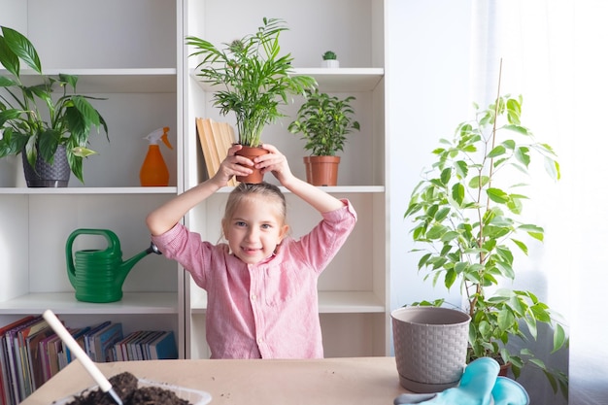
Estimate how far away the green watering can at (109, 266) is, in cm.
202.5
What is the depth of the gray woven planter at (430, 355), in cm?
87.7
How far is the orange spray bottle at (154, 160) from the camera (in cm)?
209.8
